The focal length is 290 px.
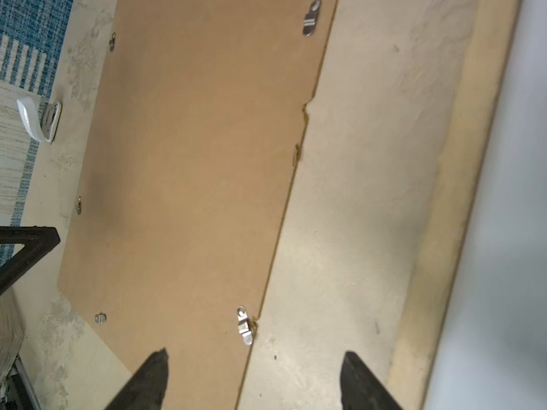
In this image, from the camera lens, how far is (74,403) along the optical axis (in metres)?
0.305

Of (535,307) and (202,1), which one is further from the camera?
(202,1)

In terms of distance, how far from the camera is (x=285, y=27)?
20.3cm

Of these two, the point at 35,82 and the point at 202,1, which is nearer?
the point at 202,1

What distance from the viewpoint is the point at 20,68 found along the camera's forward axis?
1.547ft

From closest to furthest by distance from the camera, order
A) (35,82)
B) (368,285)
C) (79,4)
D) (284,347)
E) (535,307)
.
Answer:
(535,307)
(368,285)
(284,347)
(79,4)
(35,82)

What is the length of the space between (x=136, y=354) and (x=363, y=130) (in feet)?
0.842

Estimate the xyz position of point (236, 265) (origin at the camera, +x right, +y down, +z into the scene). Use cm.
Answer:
(-2.7, 4.1, 20.4)

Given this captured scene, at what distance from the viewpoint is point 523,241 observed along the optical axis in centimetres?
12.8

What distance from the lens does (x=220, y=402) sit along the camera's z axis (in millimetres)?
199

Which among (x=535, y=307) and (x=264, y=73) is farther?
(x=264, y=73)

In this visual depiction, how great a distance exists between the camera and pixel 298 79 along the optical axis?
193 millimetres

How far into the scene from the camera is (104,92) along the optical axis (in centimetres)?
34.4

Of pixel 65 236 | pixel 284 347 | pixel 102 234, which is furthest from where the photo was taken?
pixel 65 236

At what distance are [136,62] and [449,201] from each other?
32.2cm

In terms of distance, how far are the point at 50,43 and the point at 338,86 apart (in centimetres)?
57.8

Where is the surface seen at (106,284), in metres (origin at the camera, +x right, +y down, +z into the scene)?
(-0.177, 0.079, 0.295)

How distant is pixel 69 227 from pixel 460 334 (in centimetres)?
41.6

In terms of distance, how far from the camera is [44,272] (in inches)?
15.30

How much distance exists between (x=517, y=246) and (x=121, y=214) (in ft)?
1.011

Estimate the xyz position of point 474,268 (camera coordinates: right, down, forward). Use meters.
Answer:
(0.089, 0.027, 0.136)

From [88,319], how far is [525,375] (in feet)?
1.188

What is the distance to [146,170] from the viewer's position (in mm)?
277
